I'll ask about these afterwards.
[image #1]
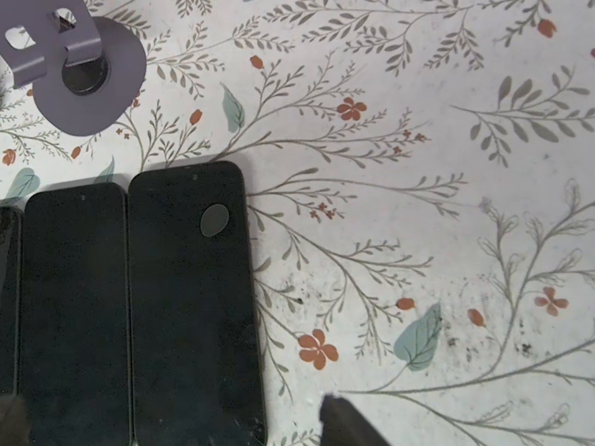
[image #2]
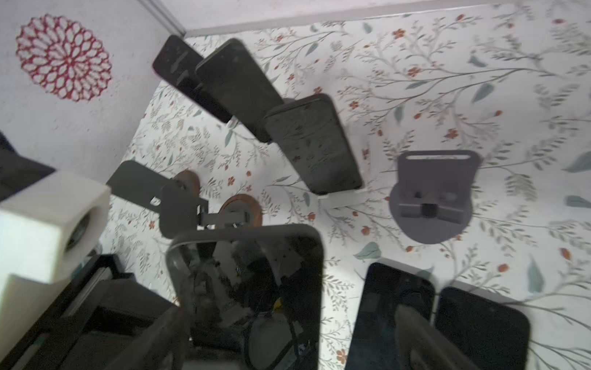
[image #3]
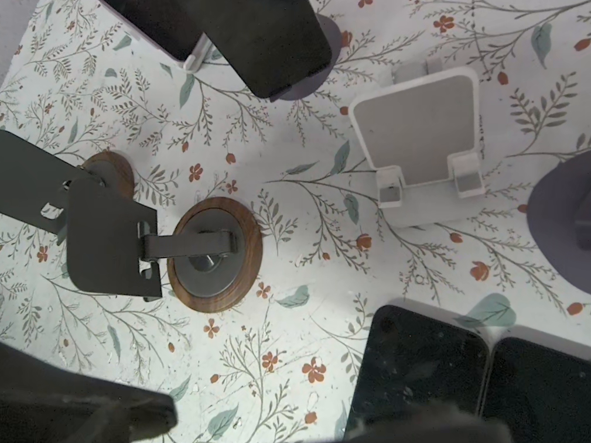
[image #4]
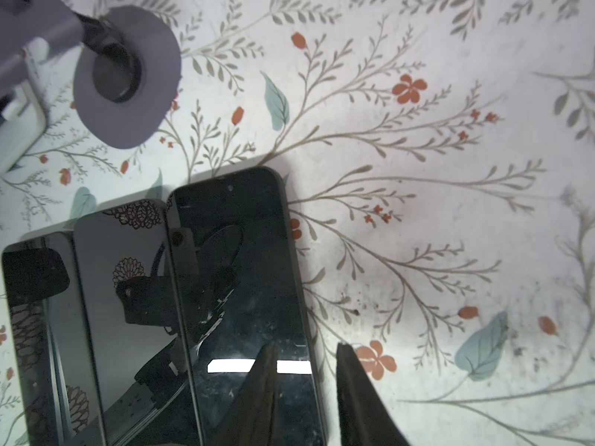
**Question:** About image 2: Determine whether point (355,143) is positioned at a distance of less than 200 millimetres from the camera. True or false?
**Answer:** False.

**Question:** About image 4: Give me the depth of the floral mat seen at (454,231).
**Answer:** About 114 millimetres.

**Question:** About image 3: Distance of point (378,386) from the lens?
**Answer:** The camera is 261 millimetres from point (378,386).

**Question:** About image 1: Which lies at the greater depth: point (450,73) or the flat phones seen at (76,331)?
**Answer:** Point (450,73) is further.

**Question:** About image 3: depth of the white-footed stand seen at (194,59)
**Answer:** Around 382 millimetres.

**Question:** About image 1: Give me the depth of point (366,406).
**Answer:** I'd say 235 millimetres.

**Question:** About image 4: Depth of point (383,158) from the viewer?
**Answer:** 122 millimetres, roughly.

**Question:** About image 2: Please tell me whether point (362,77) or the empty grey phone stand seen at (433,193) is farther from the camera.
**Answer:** Point (362,77) is the more distant one.

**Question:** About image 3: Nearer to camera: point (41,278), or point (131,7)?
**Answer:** It looks like point (131,7) is nearer.

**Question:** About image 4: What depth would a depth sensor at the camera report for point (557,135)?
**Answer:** It's roughly 102 millimetres from the lens.

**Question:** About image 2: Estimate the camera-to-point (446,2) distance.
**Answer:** Looks like 372 millimetres.

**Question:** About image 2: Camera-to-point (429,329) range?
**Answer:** Looks like 79 millimetres.

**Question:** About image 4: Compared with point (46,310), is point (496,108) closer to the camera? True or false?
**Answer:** True.

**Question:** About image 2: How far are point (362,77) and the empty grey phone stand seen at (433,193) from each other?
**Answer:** Roughly 229 millimetres in a straight line.

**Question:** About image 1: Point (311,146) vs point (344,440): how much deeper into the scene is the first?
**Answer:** Depth difference is 166 millimetres.

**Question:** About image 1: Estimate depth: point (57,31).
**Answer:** Around 205 millimetres.

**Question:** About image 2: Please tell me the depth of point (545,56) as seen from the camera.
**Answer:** Depth: 283 millimetres.

